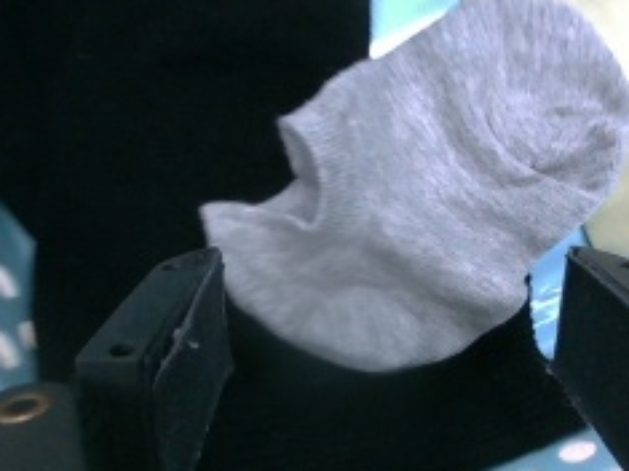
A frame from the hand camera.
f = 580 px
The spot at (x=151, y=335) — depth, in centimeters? 7.4 cm
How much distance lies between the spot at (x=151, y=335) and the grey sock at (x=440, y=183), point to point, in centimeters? 11.1 cm
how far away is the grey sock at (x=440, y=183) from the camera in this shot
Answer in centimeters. 16.5 cm
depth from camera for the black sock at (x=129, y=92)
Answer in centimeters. 15.3 cm
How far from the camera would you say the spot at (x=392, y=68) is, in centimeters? 17.0 cm
